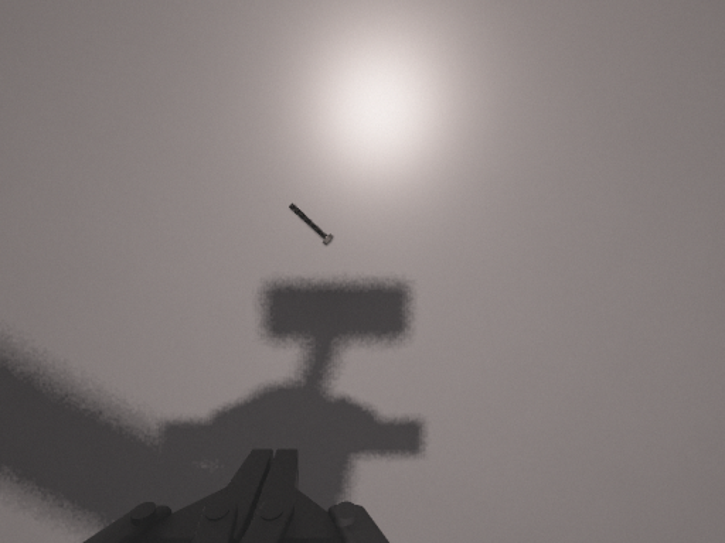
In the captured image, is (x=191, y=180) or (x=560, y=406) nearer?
(x=191, y=180)

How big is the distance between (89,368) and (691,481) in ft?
1.00

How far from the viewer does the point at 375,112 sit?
15.5cm

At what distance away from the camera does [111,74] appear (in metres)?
0.15

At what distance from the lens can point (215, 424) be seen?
0.591 feet

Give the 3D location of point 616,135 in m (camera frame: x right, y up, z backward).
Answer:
(0.109, 0.059, -0.158)

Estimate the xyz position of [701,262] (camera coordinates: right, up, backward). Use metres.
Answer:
(0.155, 0.004, -0.168)

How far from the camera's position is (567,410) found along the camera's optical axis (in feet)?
0.59

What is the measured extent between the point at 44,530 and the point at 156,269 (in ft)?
0.51

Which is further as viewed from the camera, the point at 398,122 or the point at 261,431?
the point at 261,431

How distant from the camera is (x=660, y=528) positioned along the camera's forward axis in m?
0.19

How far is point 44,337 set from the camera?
0.563ft

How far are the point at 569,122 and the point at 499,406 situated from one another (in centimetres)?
13.4

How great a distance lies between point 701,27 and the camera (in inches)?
5.93

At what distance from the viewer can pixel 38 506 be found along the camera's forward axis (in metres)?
0.19

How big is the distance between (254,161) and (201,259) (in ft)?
0.16
